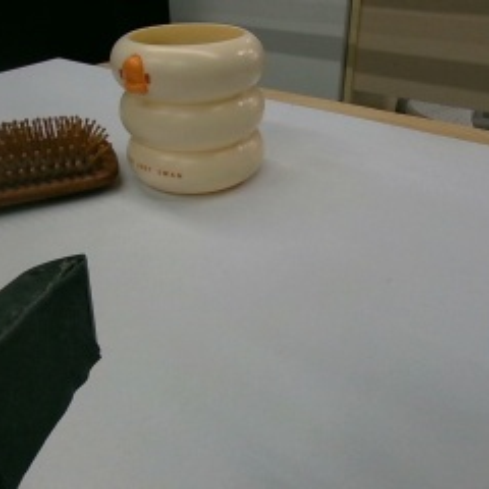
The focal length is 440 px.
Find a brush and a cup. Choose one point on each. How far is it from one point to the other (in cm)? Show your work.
Brush: at (19, 161), depth ≈ 30.8 cm
Cup: at (186, 66), depth ≈ 26.5 cm
Offset in the image plane ≈ 13.3 cm
Depth offset = 30.8 - 26.5 = 4.3 cm
Straight-line distance = sqrt(offset in the image plane^2 + depth offset^2) = sqrt(13.3^2 + 4.3^2) = 14.0 cm
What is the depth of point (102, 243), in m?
0.277
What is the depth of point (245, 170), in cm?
32.3
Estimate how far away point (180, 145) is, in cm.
29.4
